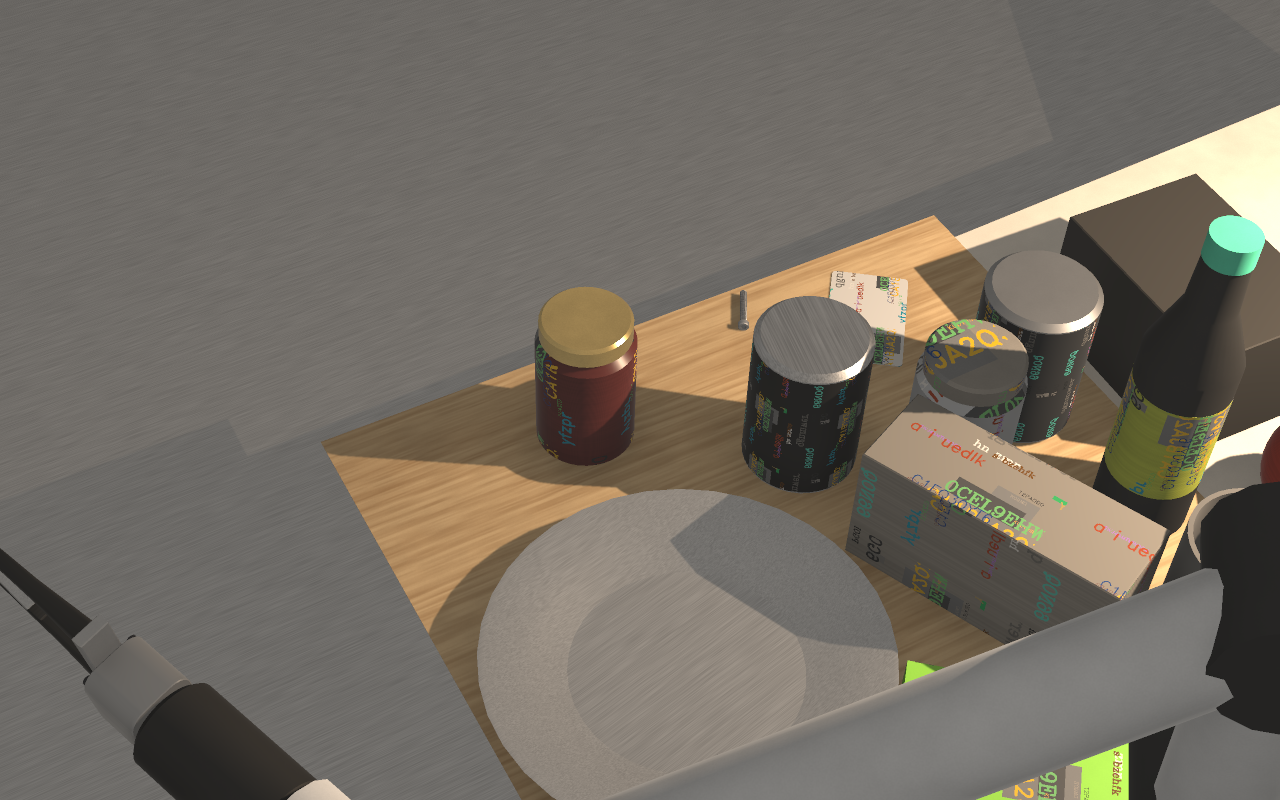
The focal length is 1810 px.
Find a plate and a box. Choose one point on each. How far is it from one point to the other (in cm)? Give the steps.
Plate: at (672, 638), depth ~ 106.7 cm
Box: at (993, 527), depth ~ 101.8 cm
Gap across the image ~ 19.2 cm
Depth gap = 106.7 - 101.8 = 4.9 cm
Straight-line distance = sqrt(gap across the image**2 + depth gap**2) = sqrt(19.2**2 + 4.9**2) = 19.8 cm
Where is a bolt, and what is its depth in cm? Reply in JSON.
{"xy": [743, 311], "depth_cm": 125.0}
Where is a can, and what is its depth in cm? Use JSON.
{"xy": [1047, 330], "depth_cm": 110.3}
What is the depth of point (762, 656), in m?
1.06
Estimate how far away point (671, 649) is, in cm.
106.2
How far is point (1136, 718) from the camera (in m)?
0.66
